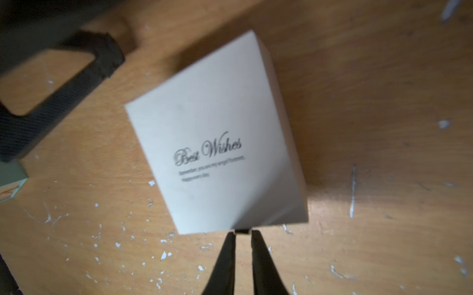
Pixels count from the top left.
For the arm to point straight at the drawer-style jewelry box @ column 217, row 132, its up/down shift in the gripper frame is 59 mm up.
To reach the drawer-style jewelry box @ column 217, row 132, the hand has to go left.
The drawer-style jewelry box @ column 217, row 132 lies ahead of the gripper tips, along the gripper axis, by 10 mm.
